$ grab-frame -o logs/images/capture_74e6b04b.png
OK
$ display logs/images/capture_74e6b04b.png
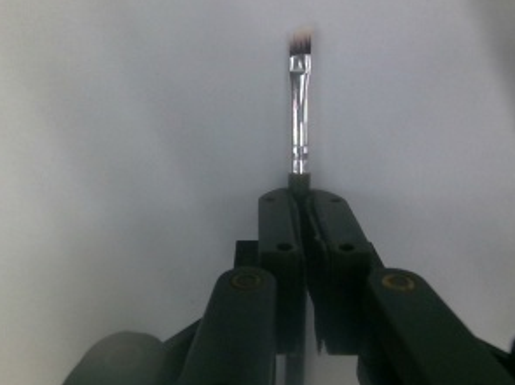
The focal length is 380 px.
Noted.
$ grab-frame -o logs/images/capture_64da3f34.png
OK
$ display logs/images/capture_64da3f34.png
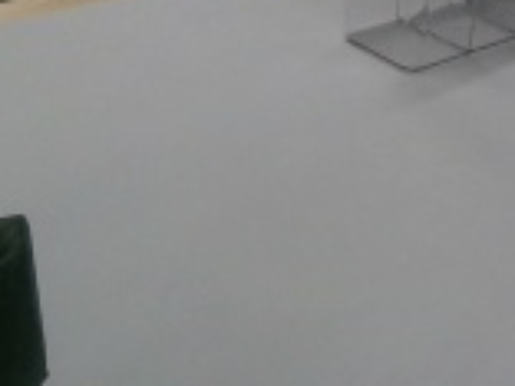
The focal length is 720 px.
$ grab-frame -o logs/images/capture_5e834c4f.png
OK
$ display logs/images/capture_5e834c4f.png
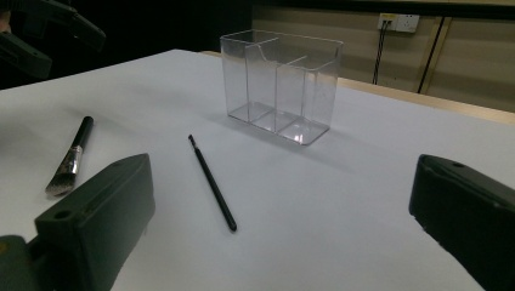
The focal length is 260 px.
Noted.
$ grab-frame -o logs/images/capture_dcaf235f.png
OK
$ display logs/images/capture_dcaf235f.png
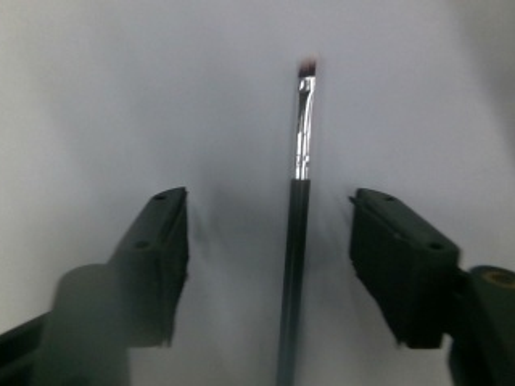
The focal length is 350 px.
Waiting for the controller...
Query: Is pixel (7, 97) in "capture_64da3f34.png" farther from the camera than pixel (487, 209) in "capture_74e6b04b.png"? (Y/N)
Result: Y.
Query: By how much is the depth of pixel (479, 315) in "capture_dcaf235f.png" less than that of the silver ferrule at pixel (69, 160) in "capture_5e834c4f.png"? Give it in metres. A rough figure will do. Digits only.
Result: 0.20
